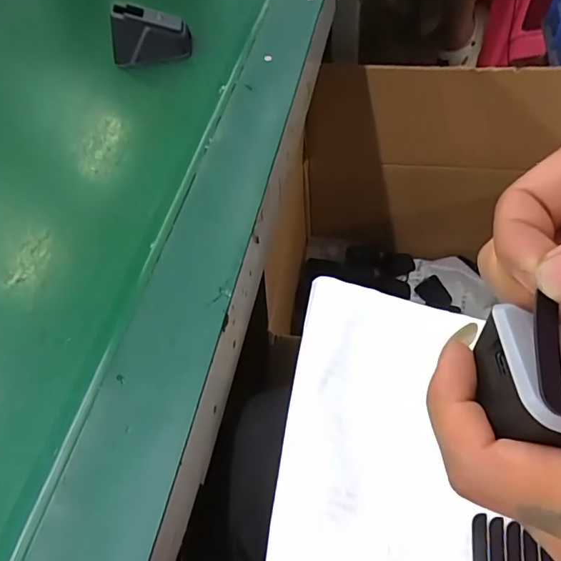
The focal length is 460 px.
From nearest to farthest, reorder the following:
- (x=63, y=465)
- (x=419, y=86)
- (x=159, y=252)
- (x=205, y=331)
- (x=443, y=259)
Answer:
(x=63, y=465) → (x=205, y=331) → (x=159, y=252) → (x=419, y=86) → (x=443, y=259)

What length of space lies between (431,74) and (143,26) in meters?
0.405

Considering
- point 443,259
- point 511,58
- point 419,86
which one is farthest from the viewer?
point 511,58

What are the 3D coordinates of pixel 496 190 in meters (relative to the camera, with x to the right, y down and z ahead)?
(0.374, -0.156, 0.794)

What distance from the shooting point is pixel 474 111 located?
26.59 inches

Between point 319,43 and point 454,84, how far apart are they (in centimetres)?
19.6

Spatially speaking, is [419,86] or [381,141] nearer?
[419,86]

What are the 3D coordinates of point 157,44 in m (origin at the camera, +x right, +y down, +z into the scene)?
(-0.109, -0.210, 0.417)

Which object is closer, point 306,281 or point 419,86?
point 419,86

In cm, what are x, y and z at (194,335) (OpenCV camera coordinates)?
(-4.7, 3.0, 25.1)

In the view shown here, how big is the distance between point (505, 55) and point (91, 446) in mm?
1557

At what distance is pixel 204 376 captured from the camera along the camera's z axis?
0.237 metres

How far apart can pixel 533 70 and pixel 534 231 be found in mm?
593

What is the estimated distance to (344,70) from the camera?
0.676 metres

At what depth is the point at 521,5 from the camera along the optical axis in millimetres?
1211

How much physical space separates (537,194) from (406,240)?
30.90 inches

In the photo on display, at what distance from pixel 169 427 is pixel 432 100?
62.0 cm

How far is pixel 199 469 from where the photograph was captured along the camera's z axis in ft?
0.797

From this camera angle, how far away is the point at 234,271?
270 mm

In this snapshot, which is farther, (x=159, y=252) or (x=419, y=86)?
(x=419, y=86)

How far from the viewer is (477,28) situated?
1.291 m

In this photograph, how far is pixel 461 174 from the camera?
77.9 centimetres

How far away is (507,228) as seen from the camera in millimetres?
147
